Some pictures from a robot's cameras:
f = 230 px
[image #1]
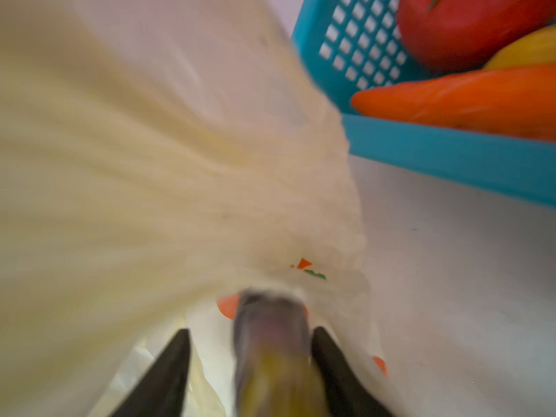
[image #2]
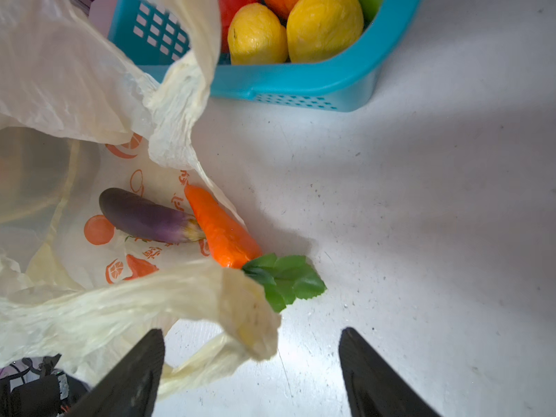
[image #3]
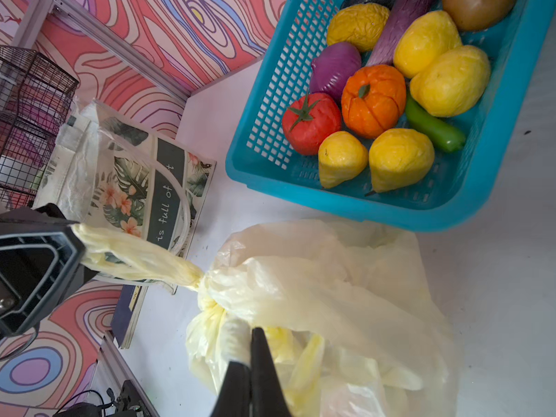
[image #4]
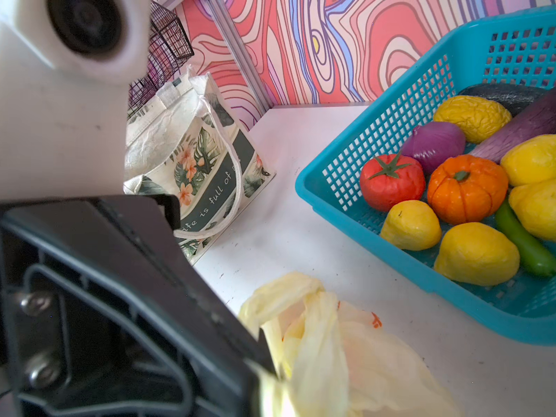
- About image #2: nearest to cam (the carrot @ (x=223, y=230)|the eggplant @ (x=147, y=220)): The carrot.
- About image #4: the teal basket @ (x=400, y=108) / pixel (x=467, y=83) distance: 0.12 m.
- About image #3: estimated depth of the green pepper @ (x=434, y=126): 0.26 m.
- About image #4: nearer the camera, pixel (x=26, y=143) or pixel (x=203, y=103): Pixel (x=26, y=143).
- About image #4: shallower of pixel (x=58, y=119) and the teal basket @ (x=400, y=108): Pixel (x=58, y=119).
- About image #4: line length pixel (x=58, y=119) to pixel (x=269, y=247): 0.37 m.
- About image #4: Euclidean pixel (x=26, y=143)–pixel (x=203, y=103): 0.31 m.
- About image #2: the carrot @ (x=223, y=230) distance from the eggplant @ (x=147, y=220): 0.12 m.
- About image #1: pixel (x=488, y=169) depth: 0.09 m.
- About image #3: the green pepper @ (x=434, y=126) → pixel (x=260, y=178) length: 0.18 m.
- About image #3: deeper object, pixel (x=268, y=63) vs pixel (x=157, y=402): Pixel (x=157, y=402).
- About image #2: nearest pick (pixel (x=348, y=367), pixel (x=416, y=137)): Pixel (x=348, y=367).
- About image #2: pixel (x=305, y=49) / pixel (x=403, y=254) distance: 0.15 m.
